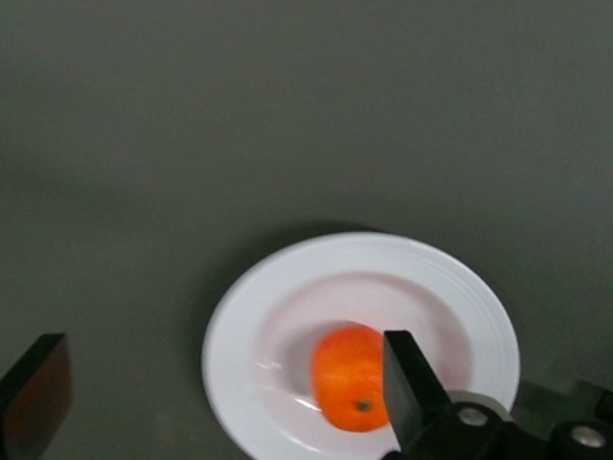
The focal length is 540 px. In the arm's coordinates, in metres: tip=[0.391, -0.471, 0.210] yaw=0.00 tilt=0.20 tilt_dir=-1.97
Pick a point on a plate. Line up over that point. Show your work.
Plate: at (272, 346)
Where the gripper would land: (271, 170)
Error right in the picture ≈ 0.001 m
Error up in the picture ≈ -0.130 m
Picture right, in the arm's axes = (cos(yaw), sin(yaw)) = (cos(0.00), sin(0.00)) = (1.000, 0.000)
Picture up, in the arm's axes = (-sin(yaw), cos(yaw)) = (0.000, 1.000)
Move = error right × picture right + error up × picture up = 0.001 × (1.000, 0.000) + (-0.130) × (0.000, 1.000) = (0.001, -0.130) m
Target = tip + move = (0.391, -0.471) + (0.001, -0.130) = (0.392, -0.601) m
Distance to move = √(0.001² + (-0.130)²) = 0.130 m
Lined up before the move (within 0.02 m)? 0.130 ≥ 0.02, so no
